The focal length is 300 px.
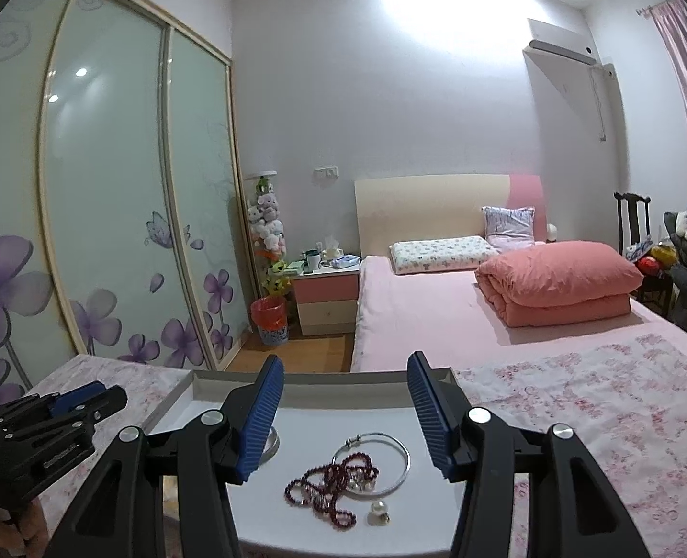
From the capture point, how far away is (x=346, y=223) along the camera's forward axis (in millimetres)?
2147

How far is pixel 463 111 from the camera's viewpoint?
181.7 centimetres

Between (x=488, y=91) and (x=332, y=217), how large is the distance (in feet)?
5.27

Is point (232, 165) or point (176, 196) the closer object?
point (176, 196)

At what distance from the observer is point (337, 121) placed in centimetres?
194.6

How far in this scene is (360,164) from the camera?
202.2 centimetres

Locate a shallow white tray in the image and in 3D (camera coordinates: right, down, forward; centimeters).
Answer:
[328, 381], at (-1.7, 11.4, 31.8)

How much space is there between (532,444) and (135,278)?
1.42 metres

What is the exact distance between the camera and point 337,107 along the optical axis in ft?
6.28

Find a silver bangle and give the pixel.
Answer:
[388,457]

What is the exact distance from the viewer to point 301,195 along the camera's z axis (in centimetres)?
212.4

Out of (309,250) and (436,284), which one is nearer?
(436,284)

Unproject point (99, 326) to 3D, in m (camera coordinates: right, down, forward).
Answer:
(-0.940, 0.175, 0.837)

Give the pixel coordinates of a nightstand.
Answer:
(328, 304)

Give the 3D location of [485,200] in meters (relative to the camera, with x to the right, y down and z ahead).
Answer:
(1.021, -0.570, 1.912)

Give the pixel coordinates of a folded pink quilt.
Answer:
(562, 285)

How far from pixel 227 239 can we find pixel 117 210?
0.99 metres

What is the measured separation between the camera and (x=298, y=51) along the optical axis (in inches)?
70.67

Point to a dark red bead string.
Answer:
[332,489]

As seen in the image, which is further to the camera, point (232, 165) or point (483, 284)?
point (232, 165)

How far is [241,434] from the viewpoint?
73mm

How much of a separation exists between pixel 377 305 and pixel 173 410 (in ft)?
3.70
